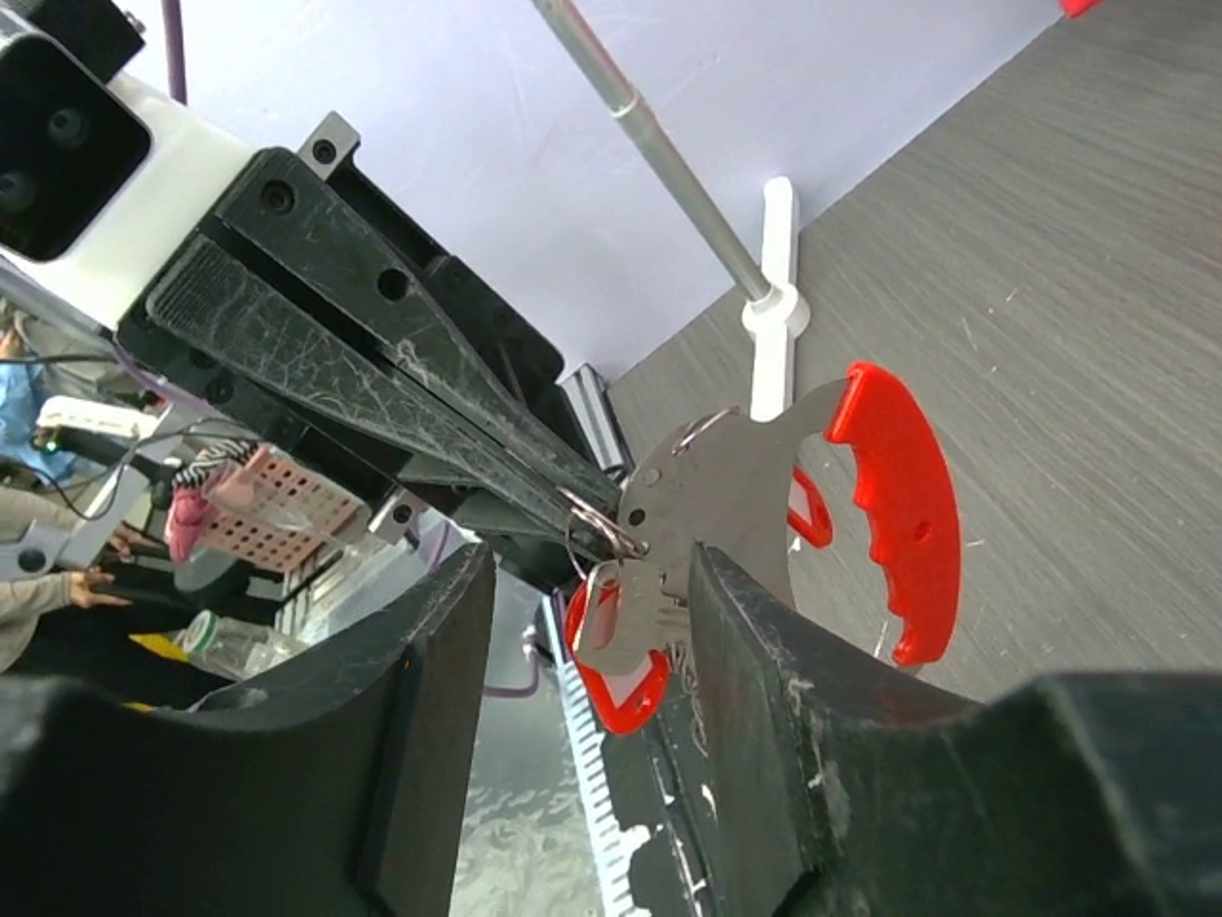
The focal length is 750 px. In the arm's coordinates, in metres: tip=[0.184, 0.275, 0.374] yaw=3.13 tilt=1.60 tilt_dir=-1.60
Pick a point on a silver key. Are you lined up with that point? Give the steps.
Silver key: pixel (634, 625)
Spot straight below the gripper: (628, 587)
Gap right in the picture ≈ -0.005 m
Gap up in the picture ≈ -0.003 m
Picture right, in the arm's axes = (cos(yaw), sin(yaw)) = (cos(3.13), sin(3.13)) = (-1.000, 0.012)
Picture up, in the arm's axes = (-sin(yaw), cos(yaw)) = (-0.012, -1.000)
Move = gap right × picture right + gap up × picture up = -0.005 × (-1.000, 0.012) + (-0.003) × (-0.012, -1.000) = (0.005, 0.003) m
Goal = tip + move = (0.184, 0.275) + (0.005, 0.003) = (0.189, 0.278) m
Length of the move = √(0.005² + 0.003²) = 0.006 m
Lined up (within 0.02 m)? 0.006 < 0.02, so yes
